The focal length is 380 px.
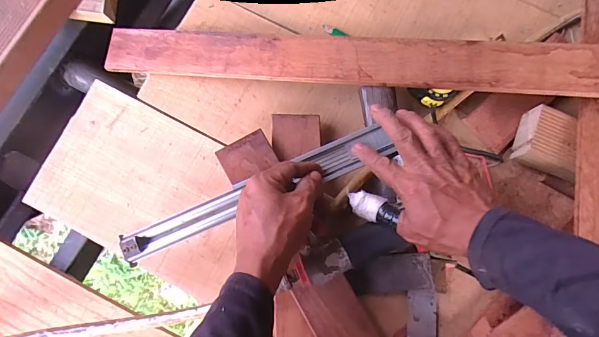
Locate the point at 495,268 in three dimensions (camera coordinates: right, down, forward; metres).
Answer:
(0.173, 0.088, 0.328)

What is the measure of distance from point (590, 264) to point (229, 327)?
0.275 m

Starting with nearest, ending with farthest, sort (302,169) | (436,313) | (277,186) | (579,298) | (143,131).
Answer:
(579,298)
(277,186)
(302,169)
(436,313)
(143,131)

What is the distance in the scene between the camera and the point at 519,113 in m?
0.502

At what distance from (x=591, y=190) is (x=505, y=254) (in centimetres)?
19.0

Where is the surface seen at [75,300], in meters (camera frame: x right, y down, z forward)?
(-0.286, 0.168, 0.491)

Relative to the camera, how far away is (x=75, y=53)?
24.62 inches

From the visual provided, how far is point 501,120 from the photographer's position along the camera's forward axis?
50.3 centimetres

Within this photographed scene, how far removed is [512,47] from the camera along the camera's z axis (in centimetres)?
44.9

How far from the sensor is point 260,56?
505 mm

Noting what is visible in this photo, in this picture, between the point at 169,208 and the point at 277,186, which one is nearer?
the point at 277,186

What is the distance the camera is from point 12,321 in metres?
0.497

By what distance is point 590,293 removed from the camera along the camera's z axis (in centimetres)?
26.7

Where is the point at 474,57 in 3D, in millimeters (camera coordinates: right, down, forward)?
(216, -138, 454)

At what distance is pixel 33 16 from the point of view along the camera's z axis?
1.670 ft

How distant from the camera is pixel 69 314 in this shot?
491 mm

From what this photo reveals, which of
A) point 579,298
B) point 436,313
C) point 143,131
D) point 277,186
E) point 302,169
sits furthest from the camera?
point 143,131

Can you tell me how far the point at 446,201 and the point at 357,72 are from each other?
20.4 cm

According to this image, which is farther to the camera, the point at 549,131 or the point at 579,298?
the point at 549,131

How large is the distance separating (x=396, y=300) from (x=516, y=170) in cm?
23.7

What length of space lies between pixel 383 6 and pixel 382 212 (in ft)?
1.054

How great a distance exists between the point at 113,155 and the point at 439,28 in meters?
0.499

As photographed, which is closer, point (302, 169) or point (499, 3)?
point (302, 169)
